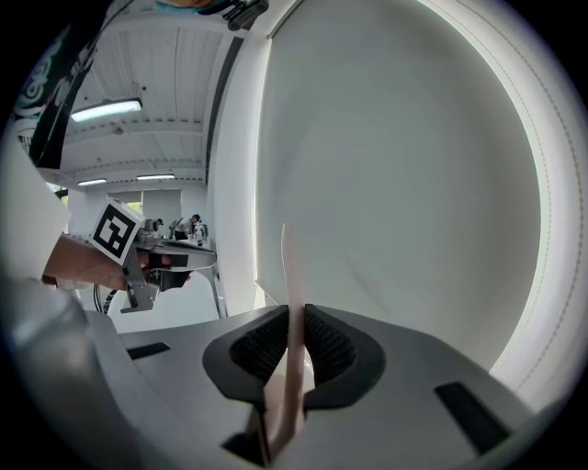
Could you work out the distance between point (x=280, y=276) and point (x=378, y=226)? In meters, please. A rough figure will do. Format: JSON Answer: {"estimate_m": 0.35}
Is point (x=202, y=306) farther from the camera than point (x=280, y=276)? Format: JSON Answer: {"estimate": true}
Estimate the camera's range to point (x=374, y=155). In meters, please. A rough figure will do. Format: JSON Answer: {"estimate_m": 0.18}
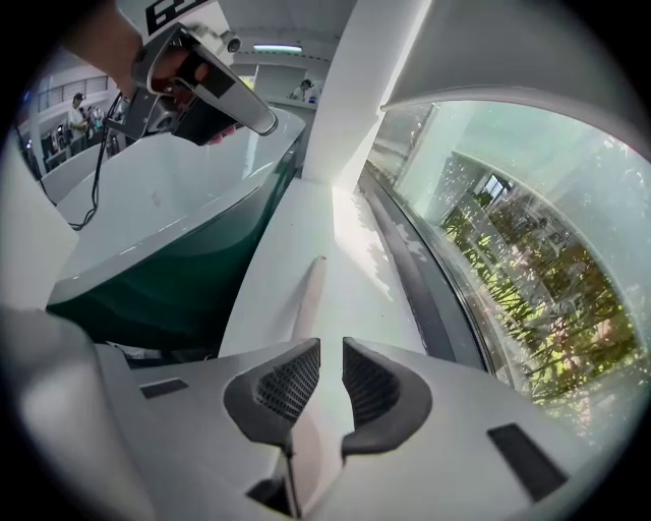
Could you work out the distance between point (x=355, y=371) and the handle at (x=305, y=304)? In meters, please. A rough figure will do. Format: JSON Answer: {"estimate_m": 0.13}
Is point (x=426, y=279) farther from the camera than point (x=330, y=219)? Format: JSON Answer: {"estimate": false}
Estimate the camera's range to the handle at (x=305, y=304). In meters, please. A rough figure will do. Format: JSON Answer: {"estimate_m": 0.20}
